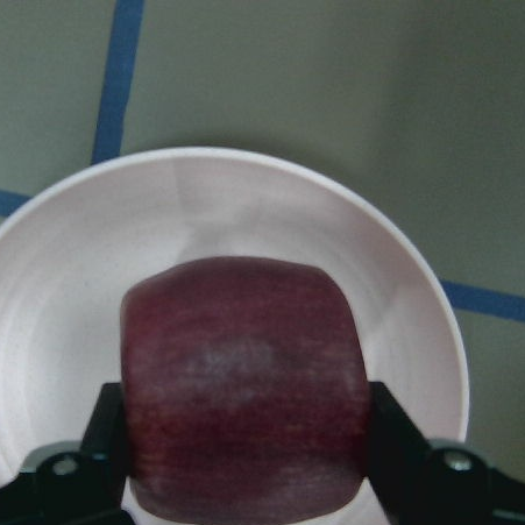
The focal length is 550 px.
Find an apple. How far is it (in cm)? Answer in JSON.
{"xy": [247, 392], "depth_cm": 13.1}
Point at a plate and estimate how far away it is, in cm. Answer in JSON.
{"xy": [27, 343], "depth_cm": 21.1}
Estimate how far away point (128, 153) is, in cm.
20.0
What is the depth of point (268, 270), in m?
0.15
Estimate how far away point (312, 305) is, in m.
0.14
